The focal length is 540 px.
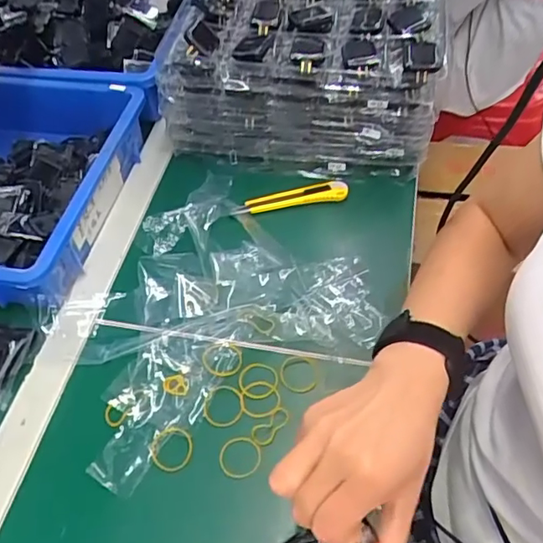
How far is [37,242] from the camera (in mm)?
546

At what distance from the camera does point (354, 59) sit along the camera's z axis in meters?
0.544

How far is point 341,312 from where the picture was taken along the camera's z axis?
51.3 centimetres

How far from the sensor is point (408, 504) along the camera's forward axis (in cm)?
32.7

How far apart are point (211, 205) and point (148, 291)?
12.4cm

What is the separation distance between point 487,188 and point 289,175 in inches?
9.56

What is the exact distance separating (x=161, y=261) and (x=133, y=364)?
4.61 inches

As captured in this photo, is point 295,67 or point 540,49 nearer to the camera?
point 295,67

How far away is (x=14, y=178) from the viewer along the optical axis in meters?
0.603

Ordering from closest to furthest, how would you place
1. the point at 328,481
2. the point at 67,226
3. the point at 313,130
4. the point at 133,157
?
the point at 328,481 → the point at 67,226 → the point at 313,130 → the point at 133,157

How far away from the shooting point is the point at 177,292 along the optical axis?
53.4cm

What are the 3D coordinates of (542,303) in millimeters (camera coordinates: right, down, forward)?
(166, 20, 330)

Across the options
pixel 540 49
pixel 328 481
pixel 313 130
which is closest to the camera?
pixel 328 481

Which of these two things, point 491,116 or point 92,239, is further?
point 491,116

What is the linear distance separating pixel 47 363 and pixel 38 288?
71 mm

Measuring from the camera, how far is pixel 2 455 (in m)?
0.457

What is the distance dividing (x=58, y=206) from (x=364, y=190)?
0.342 metres

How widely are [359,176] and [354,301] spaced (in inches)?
6.59

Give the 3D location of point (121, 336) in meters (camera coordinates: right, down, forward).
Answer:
(-0.142, 0.062, 0.513)

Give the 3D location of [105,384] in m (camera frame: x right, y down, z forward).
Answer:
(-0.148, 0.100, 0.480)

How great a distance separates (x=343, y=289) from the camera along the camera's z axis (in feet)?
1.739

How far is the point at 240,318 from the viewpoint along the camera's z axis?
51.7 cm

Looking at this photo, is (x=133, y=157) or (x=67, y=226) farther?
(x=133, y=157)
